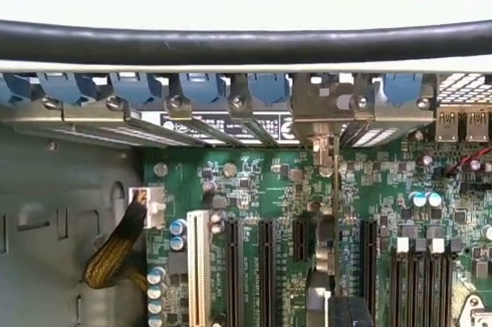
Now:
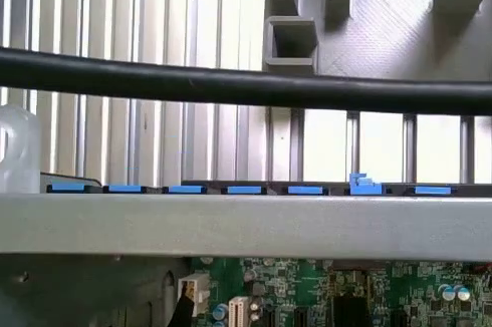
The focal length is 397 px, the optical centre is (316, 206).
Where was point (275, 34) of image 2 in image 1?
out of view
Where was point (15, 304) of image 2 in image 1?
out of view
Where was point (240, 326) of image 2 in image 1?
[200, 241]
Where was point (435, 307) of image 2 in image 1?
[405, 215]
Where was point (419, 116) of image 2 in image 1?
hidden
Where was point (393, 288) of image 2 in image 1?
[362, 197]
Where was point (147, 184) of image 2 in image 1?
hidden
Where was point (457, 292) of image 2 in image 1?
[428, 197]
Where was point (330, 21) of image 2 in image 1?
out of view
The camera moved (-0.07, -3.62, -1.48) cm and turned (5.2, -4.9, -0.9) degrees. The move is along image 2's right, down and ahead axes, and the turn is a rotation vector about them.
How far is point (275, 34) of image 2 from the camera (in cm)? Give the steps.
Same point in image 1: out of view, so can't triangulate
Depth by eye ≈ 24.9 cm
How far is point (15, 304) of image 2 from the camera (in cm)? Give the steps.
Same point in image 1: out of view, so can't triangulate
Depth by eye ≈ 13.0 cm
